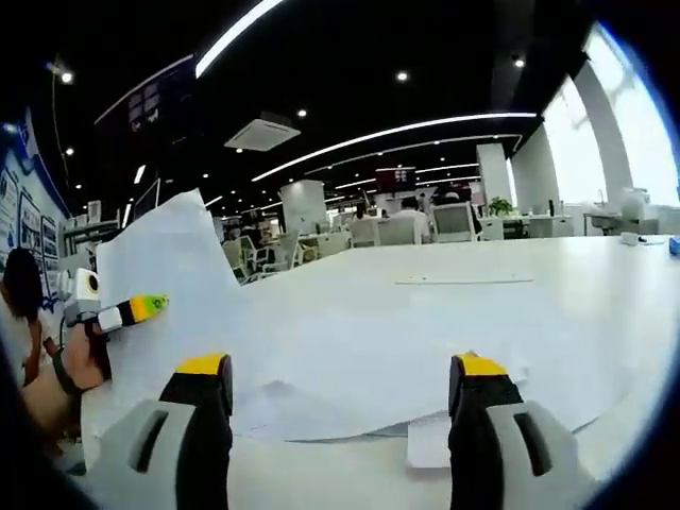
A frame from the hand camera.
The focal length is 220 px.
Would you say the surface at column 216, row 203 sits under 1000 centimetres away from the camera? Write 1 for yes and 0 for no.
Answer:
1
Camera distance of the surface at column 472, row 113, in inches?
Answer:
116 inches
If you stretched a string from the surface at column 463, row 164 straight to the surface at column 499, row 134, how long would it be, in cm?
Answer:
147 centimetres
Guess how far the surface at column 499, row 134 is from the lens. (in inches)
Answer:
150 inches
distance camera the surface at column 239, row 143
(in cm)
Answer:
305 centimetres
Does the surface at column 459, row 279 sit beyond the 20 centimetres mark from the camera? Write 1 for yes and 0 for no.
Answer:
1
